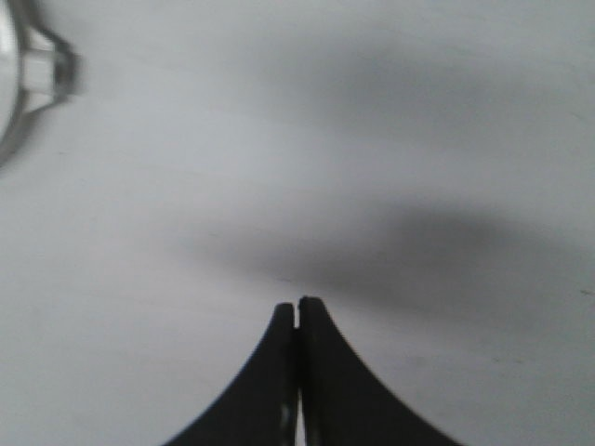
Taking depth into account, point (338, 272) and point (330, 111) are 7.9 centimetres apart.
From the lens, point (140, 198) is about 21.5 centimetres away.
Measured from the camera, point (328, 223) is 21.9 centimetres away.
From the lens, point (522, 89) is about 20.3 centimetres away.
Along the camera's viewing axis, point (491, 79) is 20.2 centimetres out.
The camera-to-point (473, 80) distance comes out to 20.2 centimetres.
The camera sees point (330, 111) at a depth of 20.4 centimetres.
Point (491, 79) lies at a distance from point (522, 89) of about 1.5 centimetres.
